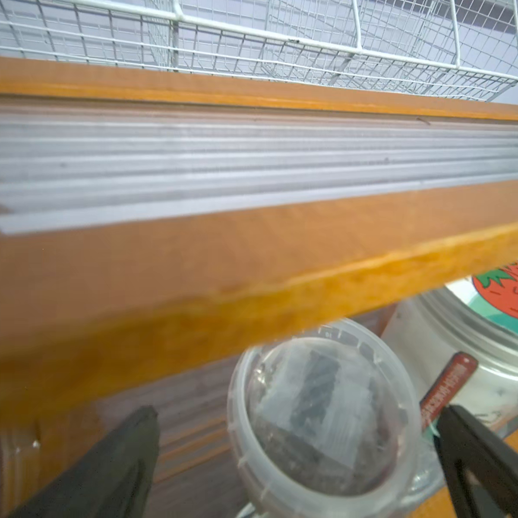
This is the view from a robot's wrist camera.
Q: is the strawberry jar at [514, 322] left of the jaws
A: No.
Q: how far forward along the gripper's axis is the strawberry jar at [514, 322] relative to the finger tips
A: 30 millimetres.
